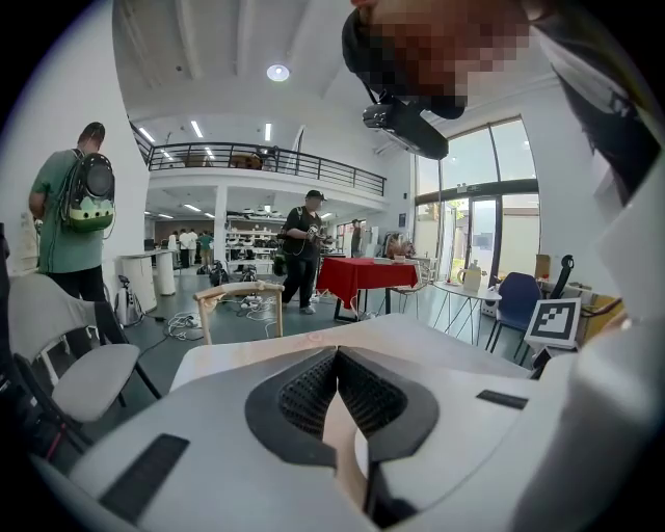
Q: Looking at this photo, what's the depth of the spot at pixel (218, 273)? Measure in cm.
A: approximately 235.7 cm
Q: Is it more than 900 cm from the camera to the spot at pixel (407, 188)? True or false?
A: false
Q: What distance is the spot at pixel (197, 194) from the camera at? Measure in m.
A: approximately 3.572 m
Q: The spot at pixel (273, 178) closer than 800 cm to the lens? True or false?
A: true
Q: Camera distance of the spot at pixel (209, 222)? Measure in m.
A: approximately 5.280 m
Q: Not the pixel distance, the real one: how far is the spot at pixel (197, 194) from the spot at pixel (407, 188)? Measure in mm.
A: approximately 6517 mm
